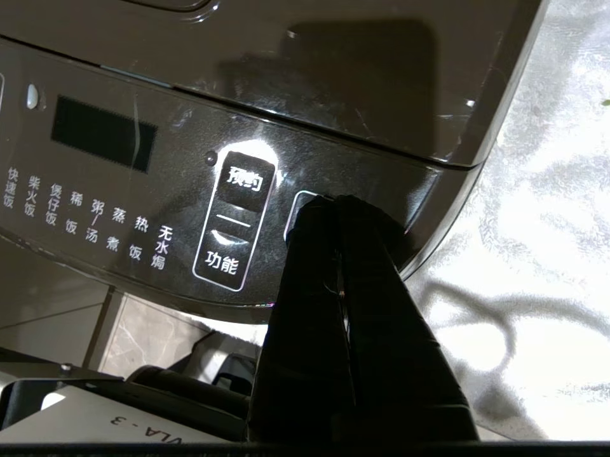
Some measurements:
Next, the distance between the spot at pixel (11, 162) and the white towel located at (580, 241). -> 0.347 m.
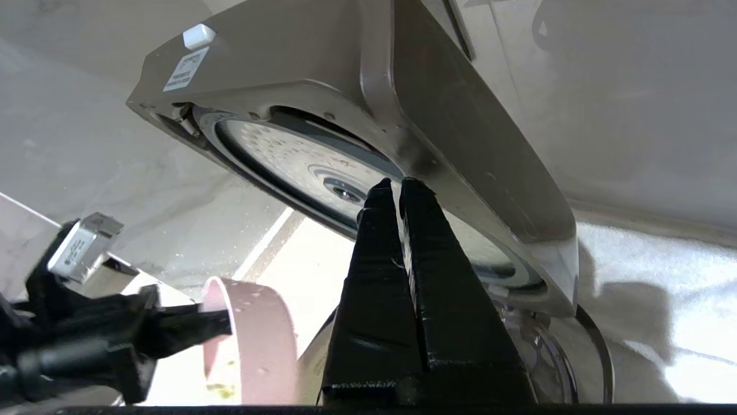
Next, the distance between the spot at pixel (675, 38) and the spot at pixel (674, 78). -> 0.036 m.
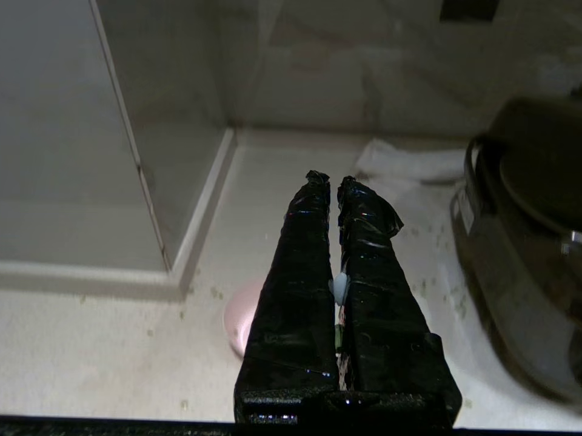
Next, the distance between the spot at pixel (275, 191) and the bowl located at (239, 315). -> 0.293 m.
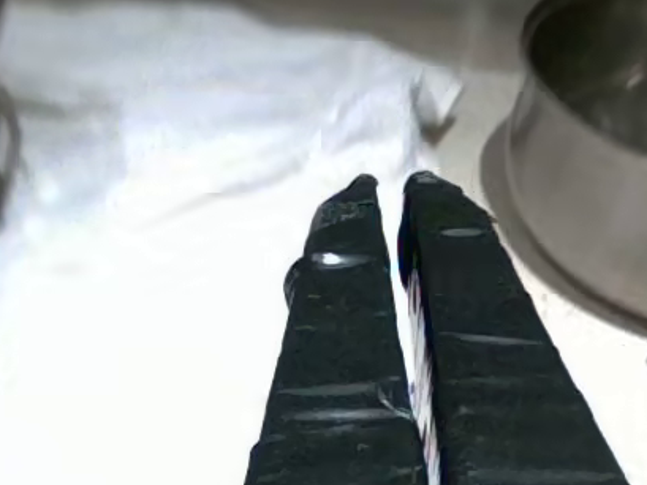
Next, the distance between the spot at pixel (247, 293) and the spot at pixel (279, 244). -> 0.047 m.
